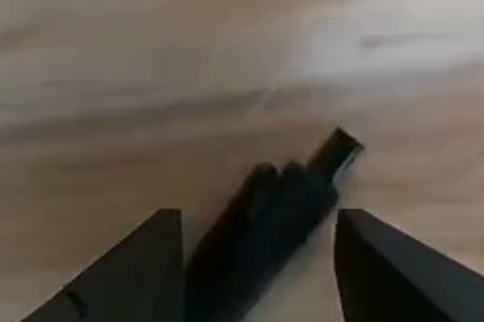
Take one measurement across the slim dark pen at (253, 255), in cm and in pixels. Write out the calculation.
Actual size: about 1.4 cm
Endpoints: (215, 225), (278, 275)
Size in pixels = sqrt((278 - 215)^2 + (275 - 225)^2) = 80 px
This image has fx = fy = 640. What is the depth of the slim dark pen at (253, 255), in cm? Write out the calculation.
Distance from the camera = focal length * actual size / size in pixels = 640 * 1.4 / 80 = 11.2 cm
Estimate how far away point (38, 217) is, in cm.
11.7
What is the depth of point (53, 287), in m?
0.119
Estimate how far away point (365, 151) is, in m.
0.113
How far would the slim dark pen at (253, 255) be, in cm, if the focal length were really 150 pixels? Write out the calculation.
Distance from the camera = focal length * actual size / size in pixels = 150 * 1.4 / 80 = 2.6 cm
